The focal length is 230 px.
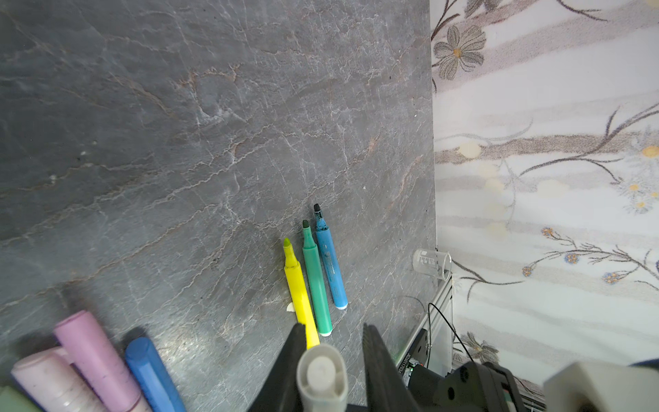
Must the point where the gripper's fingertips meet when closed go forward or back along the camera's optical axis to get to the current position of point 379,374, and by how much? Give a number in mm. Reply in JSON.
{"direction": "back", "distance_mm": 23}

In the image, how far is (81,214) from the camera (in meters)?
0.117

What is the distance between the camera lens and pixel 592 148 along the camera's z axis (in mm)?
420

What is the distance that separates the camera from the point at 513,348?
0.601 meters

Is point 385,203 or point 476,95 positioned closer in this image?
point 385,203

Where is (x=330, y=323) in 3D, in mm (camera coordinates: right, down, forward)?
(-7, 120, 245)

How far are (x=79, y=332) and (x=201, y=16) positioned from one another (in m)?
0.182

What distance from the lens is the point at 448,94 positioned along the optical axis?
1.786 ft

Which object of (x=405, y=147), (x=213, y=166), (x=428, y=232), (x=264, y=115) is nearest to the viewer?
(x=213, y=166)

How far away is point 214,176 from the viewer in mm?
164

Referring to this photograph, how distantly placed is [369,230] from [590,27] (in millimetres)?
495

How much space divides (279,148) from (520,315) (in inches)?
27.34

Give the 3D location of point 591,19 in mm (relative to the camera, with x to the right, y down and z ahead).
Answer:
(424, -288, 383)

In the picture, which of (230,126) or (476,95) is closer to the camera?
(230,126)

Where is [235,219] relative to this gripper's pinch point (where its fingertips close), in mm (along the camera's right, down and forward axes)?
(-78, -39, 83)

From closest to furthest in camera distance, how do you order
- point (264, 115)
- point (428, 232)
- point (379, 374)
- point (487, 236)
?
point (379, 374) < point (264, 115) < point (428, 232) < point (487, 236)

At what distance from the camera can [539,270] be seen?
0.520 m

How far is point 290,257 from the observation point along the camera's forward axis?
0.674ft

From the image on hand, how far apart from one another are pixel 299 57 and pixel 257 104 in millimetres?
68

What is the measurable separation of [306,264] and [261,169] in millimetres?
95

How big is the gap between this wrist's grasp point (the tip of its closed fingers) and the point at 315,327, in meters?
0.167

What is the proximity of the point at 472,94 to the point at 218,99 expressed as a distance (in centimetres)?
54.6

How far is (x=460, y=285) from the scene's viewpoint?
646mm

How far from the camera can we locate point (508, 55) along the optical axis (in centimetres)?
46.1

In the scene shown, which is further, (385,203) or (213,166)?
(385,203)

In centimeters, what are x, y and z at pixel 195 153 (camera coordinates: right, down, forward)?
(-9.5, -3.2, 15.4)

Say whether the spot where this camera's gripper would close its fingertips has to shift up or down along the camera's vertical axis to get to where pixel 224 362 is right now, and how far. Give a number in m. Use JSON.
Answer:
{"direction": "down", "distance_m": 0.062}
